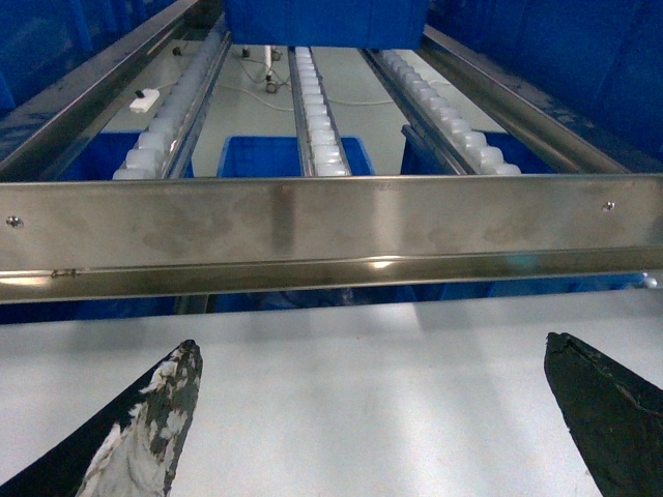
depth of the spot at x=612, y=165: 0.33 meters
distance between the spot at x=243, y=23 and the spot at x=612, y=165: 0.55 meters
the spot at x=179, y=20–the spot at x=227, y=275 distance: 0.61 meters
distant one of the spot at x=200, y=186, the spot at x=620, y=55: the spot at x=620, y=55
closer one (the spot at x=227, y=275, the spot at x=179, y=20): the spot at x=227, y=275
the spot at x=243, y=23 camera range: 0.64 meters
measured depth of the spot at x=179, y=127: 0.41 meters
